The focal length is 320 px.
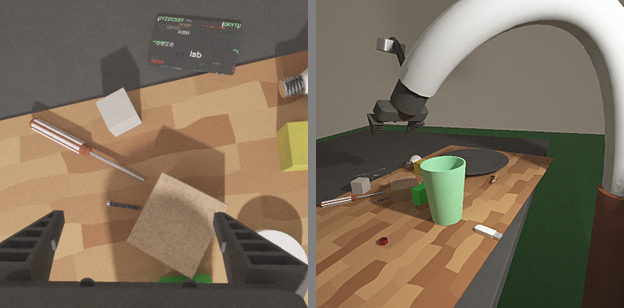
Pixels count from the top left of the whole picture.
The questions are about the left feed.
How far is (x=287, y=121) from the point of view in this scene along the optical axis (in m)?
0.300

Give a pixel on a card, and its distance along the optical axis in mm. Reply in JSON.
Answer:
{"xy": [195, 45], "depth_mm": 323}

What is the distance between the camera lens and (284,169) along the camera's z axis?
0.284 m

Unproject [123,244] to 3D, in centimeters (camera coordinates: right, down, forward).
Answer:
(-2.8, 8.4, 29.7)

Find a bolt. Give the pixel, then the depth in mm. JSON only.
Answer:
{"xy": [122, 205], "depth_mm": 299}

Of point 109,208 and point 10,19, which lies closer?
point 109,208

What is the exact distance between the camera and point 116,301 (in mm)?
97

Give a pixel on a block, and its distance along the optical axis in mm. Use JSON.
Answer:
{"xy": [118, 112], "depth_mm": 290}

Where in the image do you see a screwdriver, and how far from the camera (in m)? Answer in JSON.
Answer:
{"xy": [73, 143], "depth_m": 0.308}

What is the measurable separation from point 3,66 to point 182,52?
7.75 inches

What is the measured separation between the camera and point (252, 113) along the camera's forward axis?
1.001ft

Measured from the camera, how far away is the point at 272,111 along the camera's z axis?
0.995 feet

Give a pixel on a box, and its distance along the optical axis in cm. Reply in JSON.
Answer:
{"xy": [176, 224], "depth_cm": 26.6}

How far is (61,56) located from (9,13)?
89mm

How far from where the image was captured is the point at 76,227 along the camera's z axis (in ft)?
1.001

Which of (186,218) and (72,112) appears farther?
(72,112)

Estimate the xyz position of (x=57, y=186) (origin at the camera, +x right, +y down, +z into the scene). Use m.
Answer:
(-0.096, 0.033, 0.314)

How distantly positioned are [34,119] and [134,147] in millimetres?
105

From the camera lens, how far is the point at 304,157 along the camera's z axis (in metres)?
0.258

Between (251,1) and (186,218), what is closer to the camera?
(186,218)

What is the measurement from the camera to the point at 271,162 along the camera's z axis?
0.295m

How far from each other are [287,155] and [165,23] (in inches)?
6.98
